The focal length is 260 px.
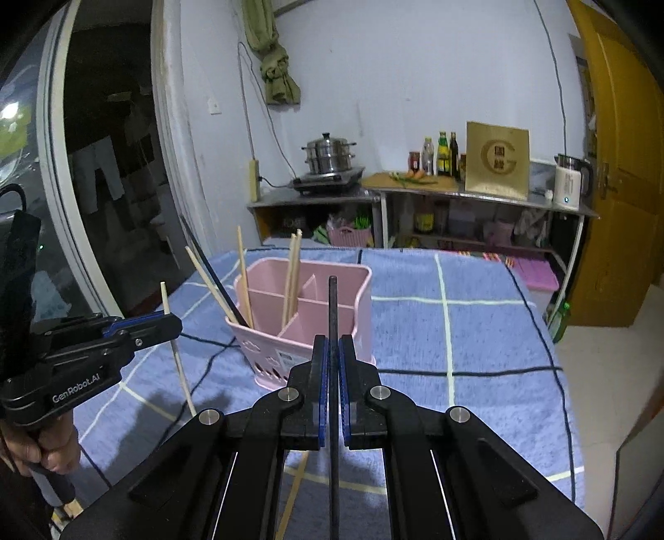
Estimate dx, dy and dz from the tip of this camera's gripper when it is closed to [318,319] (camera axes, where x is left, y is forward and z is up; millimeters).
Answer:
(14, 133, -5)

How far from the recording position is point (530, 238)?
1114 mm

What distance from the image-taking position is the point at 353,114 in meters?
1.321

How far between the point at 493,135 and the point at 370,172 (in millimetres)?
839

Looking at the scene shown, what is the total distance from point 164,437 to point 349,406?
1.063ft

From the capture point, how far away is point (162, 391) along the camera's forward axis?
30.1 cm

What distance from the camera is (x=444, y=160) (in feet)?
4.003

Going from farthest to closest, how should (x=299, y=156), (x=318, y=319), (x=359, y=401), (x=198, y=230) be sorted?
(x=299, y=156)
(x=198, y=230)
(x=318, y=319)
(x=359, y=401)

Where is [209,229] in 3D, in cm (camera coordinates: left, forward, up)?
(61.1, 117.7, 25.2)

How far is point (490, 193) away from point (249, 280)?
1056 millimetres

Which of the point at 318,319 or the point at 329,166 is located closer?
the point at 318,319

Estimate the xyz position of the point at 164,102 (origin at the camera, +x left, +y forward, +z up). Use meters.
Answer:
(0.804, 0.813, 0.854)

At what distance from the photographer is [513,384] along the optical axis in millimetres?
239

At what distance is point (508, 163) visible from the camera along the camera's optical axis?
0.778 metres

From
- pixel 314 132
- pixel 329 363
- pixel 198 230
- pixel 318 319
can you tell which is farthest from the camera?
pixel 314 132

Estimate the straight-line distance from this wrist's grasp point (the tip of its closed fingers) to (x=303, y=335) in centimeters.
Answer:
15.5

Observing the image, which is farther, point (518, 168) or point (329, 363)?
point (518, 168)

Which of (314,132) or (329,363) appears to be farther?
(314,132)

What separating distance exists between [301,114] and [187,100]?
79.9cm

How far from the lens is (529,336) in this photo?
0.958 ft

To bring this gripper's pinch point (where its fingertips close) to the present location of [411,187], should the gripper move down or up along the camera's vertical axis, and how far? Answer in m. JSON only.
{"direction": "up", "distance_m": 0.433}

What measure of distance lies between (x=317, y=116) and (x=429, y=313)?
151.2 cm

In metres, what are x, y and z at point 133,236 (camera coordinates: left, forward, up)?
(2.650, 2.658, 0.565)

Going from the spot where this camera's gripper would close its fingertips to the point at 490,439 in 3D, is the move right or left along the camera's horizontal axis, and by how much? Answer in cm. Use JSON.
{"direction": "right", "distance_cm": 4.4}

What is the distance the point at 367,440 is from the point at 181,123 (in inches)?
52.62

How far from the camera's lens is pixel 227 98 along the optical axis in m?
1.029

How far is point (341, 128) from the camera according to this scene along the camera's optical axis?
140.0cm
